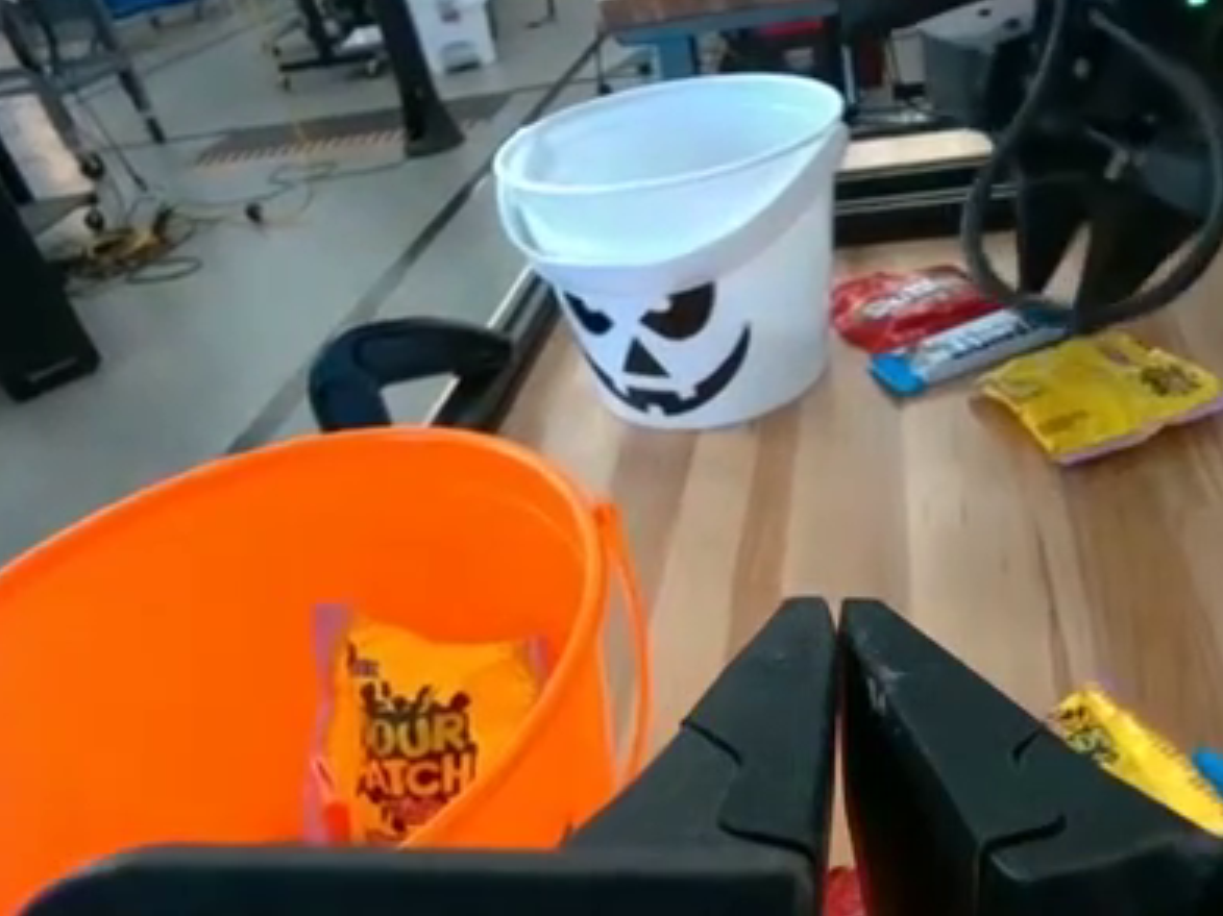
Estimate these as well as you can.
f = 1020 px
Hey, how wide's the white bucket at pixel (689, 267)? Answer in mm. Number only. 125
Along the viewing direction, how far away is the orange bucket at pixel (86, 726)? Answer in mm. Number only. 227
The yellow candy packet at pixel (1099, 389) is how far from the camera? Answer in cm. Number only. 40.7
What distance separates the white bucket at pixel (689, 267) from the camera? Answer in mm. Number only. 384
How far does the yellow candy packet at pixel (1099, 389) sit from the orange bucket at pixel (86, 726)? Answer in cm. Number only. 35.4
